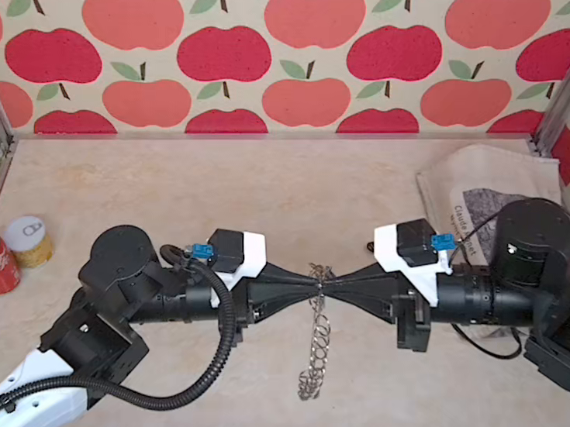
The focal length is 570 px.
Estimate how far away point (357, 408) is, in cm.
86.9
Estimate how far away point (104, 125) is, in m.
1.270
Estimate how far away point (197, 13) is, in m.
1.065
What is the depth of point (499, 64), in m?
1.147
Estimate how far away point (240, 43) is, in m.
1.114
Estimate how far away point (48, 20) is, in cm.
107.0
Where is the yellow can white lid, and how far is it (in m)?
(27, 236), 1.012 m
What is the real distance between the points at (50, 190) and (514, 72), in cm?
97.7
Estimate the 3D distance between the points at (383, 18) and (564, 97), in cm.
42.2
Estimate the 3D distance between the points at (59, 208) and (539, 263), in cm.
90.5
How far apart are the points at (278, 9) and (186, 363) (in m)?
0.653
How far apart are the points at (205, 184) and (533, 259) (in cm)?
77.0
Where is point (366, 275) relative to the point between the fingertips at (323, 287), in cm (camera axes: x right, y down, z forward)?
3.7, -1.6, -2.7
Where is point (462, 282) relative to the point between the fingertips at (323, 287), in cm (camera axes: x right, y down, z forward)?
12.0, -1.4, -5.4
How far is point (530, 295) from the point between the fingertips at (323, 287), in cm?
18.8
